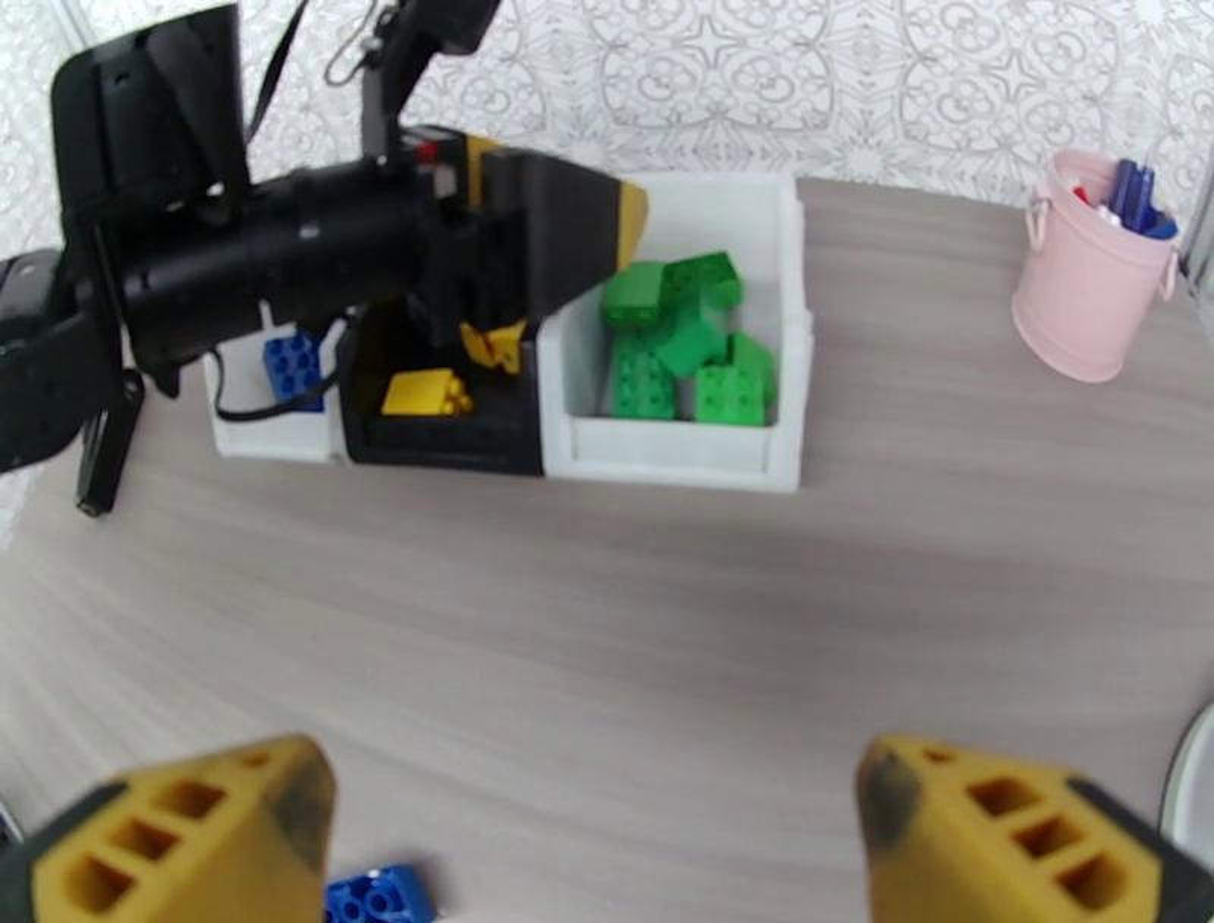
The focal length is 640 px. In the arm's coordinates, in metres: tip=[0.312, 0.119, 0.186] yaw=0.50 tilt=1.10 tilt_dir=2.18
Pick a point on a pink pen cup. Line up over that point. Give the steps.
Pink pen cup: pixel (1093, 277)
Spot straight below the gripper: (700, 821)
Gap right in the picture ≈ 0.252 m
Gap up in the picture ≈ 0.213 m
Picture right, in the arm's axes = (cos(yaw), sin(yaw)) = (cos(0.50), sin(0.50)) = (0.878, 0.479)
Picture up, in the arm's axes = (-sin(yaw), cos(yaw)) = (-0.479, 0.878)
Move = gap right × picture right + gap up × picture up = 0.252 × (0.878, 0.479) + 0.213 × (-0.479, 0.878) = (0.119, 0.308) m
Target = tip + move = (0.312, 0.119) + (0.119, 0.308) = (0.431, 0.427) m
Distance to move = √(0.119² + 0.308²) = 0.330 m
Lined up to begin with (within 0.02 m)? 0.330 ≥ 0.02, so no
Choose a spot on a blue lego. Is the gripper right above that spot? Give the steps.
Blue lego: pixel (386, 896)
Spot straight below the gripper: (700, 821)
Gap right in the picture ≈ -0.133 m
Gap up in the picture ≈ -0.041 m
Picture right, in the arm's axes = (cos(yaw), sin(yaw)) = (cos(0.50), sin(0.50)) = (0.878, 0.479)
Picture up, in the arm's axes = (-sin(yaw), cos(yaw)) = (-0.479, 0.878)
Move = gap right × picture right + gap up × picture up = -0.133 × (0.878, 0.479) + (-0.041) × (-0.479, 0.878) = (-0.097, -0.100) m
Target = tip + move = (0.312, 0.119) + (-0.097, -0.100) = (0.215, 0.019) m
Distance to move = √((-0.097)² + (-0.100)²) = 0.139 m
Lined up (within 0.02 m)? 0.139 ≥ 0.02, so no
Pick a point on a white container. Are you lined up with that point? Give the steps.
White container: pixel (748, 216)
Spot straight below the gripper: (700, 821)
Gap right in the picture ≈ 0.063 m
Gap up in the picture ≈ 0.310 m
Picture right, in the arm's axes = (cos(yaw), sin(yaw)) = (cos(0.50), sin(0.50)) = (0.878, 0.479)
Picture up, in the arm's axes = (-sin(yaw), cos(yaw)) = (-0.479, 0.878)
Move = gap right × picture right + gap up × picture up = 0.063 × (0.878, 0.479) + 0.310 × (-0.479, 0.878) = (-0.093, 0.302) m
Target = tip + move = (0.312, 0.119) + (-0.093, 0.302) = (0.219, 0.421) m
Distance to move = √((-0.093)² + 0.302²) = 0.316 m
Lined up (within 0.02 m)? 0.316 ≥ 0.02, so no
